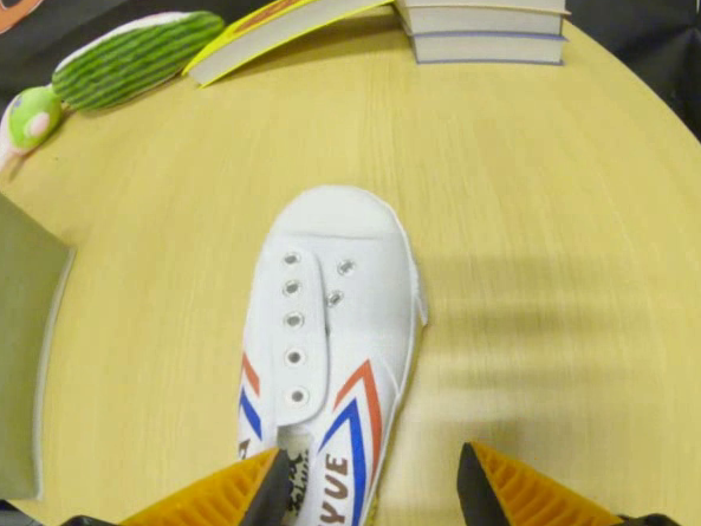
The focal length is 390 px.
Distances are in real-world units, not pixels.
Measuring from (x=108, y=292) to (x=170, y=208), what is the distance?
96 mm

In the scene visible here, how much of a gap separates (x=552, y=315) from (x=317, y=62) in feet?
1.293

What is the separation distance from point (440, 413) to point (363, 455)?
59 millimetres

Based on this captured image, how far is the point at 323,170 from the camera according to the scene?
11.28 inches

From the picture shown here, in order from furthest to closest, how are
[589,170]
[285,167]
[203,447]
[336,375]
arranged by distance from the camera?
[285,167]
[589,170]
[203,447]
[336,375]

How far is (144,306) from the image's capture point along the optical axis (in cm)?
25.9

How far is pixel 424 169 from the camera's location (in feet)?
0.876

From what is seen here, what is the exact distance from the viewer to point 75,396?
0.766 ft

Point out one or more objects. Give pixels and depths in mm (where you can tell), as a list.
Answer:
- wooden table (577, 264): 206 mm
- yellow book (287, 15)
- white canvas shoe (331, 346): 162 mm

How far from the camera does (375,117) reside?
31.1 cm

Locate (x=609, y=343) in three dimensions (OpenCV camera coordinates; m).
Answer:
(0.144, 0.047, 0.177)

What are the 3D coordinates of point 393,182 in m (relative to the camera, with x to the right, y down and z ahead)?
(0.029, -0.065, 0.266)

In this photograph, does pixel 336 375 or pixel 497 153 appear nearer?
pixel 336 375

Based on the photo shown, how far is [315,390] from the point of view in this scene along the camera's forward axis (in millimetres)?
151

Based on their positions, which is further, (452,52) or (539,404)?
(452,52)

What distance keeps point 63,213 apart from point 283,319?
384 mm

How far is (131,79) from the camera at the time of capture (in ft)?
1.413

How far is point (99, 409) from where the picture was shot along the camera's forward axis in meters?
0.223
